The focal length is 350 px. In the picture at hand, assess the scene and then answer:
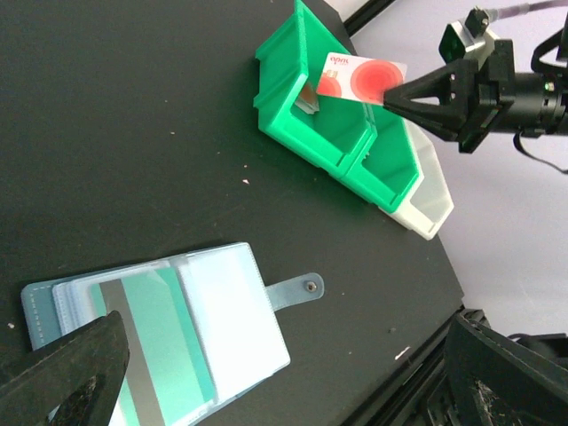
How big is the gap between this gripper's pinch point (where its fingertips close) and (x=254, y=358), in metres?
0.16

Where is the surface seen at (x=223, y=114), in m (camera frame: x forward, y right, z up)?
(0.343, -0.061, 0.100)

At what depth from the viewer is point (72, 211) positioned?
20.4 cm

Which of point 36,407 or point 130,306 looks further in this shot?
point 130,306

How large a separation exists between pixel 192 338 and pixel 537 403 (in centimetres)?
18.7

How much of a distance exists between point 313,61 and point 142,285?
378mm

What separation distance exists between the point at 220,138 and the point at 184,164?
0.06 m

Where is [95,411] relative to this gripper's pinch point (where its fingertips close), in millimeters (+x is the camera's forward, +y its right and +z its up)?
(-15, -45, -13)

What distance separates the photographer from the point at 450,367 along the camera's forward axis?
0.303ft

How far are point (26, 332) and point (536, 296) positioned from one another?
772mm

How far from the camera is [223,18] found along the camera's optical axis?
0.42 m

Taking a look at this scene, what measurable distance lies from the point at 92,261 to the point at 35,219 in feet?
0.12

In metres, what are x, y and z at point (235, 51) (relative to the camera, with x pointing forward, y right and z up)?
(0.407, -0.058, 0.193)

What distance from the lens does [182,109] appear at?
0.30 meters

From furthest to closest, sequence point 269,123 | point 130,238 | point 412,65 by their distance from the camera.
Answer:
point 412,65 → point 269,123 → point 130,238

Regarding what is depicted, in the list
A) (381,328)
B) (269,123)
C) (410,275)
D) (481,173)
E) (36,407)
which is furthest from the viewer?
(481,173)

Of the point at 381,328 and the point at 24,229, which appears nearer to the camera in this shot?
the point at 24,229

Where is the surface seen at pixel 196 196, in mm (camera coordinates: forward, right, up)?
(278, -71, 15)

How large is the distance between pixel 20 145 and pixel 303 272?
24.1cm

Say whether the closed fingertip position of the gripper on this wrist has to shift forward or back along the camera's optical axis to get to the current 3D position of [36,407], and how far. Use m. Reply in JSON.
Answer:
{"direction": "back", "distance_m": 0.033}

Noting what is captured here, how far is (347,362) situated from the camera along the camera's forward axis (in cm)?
33.4

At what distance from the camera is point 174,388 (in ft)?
0.64

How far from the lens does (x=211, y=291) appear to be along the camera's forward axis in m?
0.24

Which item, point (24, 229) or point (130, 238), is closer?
point (24, 229)

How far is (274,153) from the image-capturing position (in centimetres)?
38.4

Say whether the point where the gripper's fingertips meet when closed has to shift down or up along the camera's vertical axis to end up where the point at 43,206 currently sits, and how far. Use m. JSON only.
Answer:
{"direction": "up", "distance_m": 0.038}

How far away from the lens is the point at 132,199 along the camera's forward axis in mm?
236
